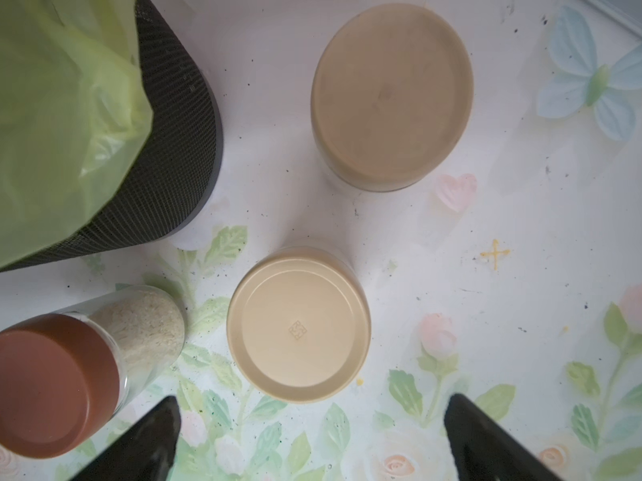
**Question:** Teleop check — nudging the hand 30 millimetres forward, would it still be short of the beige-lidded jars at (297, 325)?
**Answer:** yes

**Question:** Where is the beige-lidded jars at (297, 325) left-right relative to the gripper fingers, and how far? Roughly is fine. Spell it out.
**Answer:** left by ten millimetres

